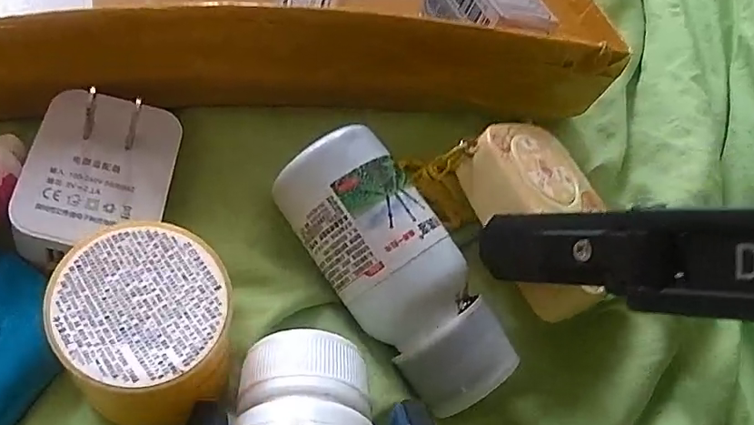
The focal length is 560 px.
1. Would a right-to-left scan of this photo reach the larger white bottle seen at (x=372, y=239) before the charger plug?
yes
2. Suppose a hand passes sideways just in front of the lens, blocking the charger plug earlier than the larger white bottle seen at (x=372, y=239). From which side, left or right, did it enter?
left
